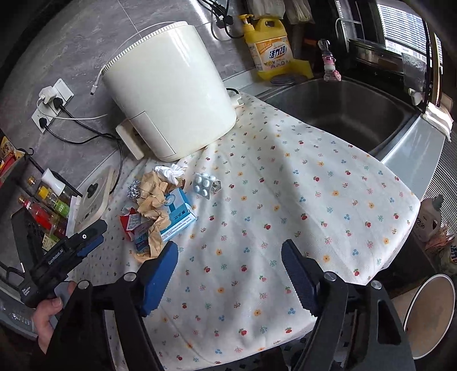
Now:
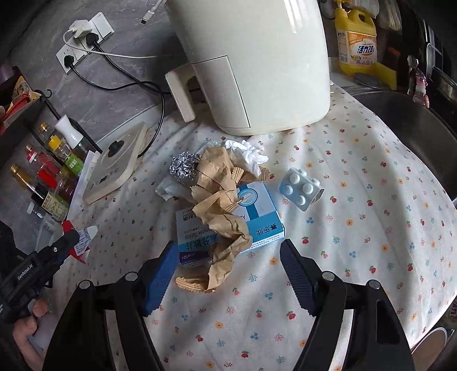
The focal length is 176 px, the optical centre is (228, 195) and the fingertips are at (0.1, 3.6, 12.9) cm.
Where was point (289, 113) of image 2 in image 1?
[199, 135]
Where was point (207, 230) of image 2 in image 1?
[150, 225]
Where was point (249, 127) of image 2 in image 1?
[175, 154]
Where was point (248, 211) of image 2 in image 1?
[169, 207]
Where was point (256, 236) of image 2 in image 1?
[174, 220]
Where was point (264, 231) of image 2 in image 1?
[178, 216]
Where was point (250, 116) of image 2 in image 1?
[173, 146]
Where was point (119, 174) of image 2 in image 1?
[97, 209]
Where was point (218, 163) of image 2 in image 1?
[150, 181]
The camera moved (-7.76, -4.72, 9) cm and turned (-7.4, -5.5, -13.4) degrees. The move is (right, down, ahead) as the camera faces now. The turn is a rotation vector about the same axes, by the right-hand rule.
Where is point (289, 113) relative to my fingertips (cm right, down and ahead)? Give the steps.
Same point in image 1: (199, 135)
Lens distortion: too large to triangulate
Depth by eye ≈ 21.5 cm
Right of the camera ≈ 8.5 cm
Down from the camera ≈ -11.5 cm
From the fingertips = (right, down, depth) - fingertips = (8.5, -11.5, 21.5) - (0.1, 3.6, 12.9) = (8.4, -15.1, 8.6) cm
Between the fingers? no
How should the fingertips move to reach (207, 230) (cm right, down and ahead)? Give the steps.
Same point in image 1: (150, 225)
Lens distortion: small
Without the rotation = (150, 225) rotated by (7.4, 5.5, 13.4) degrees = (168, 185)
Shift in y = 185 - 230 = -45 px
Pixels from centre = 185 - 195 = -10 px
Depth = (focal length * move down - pixels from centre * move ahead) / shift = (176 * (-4.72) - (-10) * 9) / (-45) = (-830.72 - (-90)) / (-45) = -740.72 / (-45) = 16.5 cm
Right of the camera = (x - centre x) * depth / focal length = (207 - 228) * 16.5 / 176 = -2.0 cm
Down from the camera = (y - centre y) * depth / focal length = (230 - 195) * 16.5 / 176 = 3.3 cm
From the fingertips = (right, down, depth) - fingertips = (-2.0, 3.3, 16.5) - (0.1, 3.6, 12.9) = (-2.1, -0.3, 3.6) cm
Between the fingers? no
